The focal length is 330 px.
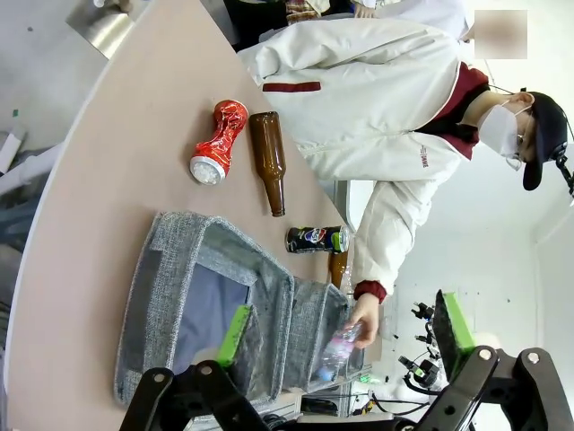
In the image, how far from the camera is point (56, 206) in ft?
0.802

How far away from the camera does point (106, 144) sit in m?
0.298

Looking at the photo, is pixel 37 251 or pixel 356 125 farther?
pixel 356 125

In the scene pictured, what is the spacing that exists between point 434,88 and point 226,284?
659 millimetres

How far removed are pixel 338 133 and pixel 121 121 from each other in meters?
0.601

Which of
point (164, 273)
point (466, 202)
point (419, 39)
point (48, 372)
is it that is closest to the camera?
point (48, 372)

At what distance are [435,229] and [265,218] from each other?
3.415 metres

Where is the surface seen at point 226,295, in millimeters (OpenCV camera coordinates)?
(-93, 116, 484)

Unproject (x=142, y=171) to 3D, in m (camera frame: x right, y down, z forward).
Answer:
(-0.167, -0.056, 0.347)

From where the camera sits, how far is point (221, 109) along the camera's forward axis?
44.3cm

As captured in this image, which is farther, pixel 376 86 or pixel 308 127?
pixel 308 127

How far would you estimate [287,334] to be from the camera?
529 mm

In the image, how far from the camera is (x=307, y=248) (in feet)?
2.301

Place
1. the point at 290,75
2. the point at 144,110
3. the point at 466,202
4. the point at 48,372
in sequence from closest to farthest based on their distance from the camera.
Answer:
the point at 48,372 → the point at 144,110 → the point at 290,75 → the point at 466,202

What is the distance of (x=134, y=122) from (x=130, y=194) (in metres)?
0.083

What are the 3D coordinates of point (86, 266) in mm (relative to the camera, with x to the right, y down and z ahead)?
(-196, 45, 274)

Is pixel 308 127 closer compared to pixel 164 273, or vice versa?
pixel 164 273

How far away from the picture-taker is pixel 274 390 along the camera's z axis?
1.591 ft

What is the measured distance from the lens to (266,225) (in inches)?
24.87

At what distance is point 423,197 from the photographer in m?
0.818

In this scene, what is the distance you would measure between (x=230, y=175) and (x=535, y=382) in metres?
0.496

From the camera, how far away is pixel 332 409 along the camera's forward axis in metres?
1.986

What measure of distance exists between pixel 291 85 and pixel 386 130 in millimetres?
268
